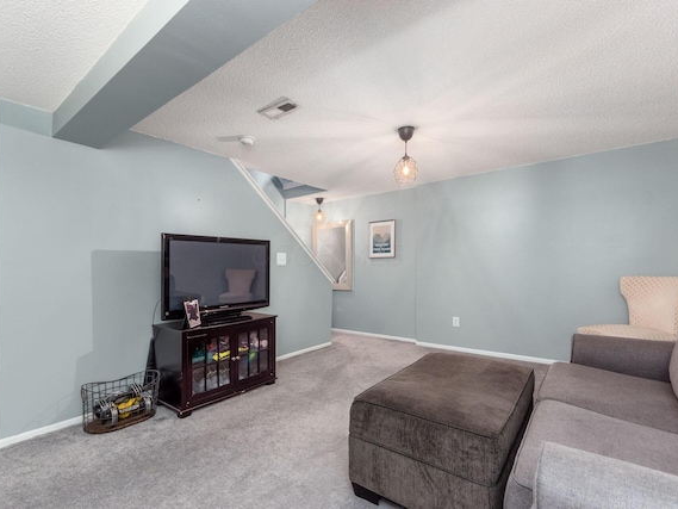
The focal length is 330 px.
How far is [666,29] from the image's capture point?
157 cm

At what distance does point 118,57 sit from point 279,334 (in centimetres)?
291

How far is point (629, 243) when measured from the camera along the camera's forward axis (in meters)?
3.20

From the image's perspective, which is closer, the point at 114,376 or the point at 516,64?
the point at 516,64

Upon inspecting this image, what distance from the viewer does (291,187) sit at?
5078 millimetres

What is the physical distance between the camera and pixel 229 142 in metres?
2.91

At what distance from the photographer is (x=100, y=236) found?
2371mm

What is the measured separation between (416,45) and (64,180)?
2377mm

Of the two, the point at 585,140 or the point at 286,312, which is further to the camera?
the point at 286,312

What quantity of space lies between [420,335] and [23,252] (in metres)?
4.07

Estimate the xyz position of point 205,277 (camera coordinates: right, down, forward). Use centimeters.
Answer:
(-109, 18, 266)

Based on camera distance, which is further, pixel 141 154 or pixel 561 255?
pixel 561 255

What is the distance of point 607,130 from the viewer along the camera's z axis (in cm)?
278

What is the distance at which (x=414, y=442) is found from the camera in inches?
53.8

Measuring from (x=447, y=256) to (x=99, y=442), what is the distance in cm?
377

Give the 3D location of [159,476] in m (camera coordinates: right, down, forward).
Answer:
(-0.92, 1.13, 1.67)

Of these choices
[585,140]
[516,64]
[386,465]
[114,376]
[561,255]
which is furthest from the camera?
[561,255]

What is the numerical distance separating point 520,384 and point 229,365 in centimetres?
204

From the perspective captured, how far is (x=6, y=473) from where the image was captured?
1.68 m

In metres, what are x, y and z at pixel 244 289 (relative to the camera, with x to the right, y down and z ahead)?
(-0.86, 0.31, 2.99)

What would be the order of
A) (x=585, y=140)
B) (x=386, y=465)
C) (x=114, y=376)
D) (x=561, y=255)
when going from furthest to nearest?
(x=561, y=255) > (x=585, y=140) > (x=114, y=376) > (x=386, y=465)

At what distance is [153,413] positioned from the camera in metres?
2.34

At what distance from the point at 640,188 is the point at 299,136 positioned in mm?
3145
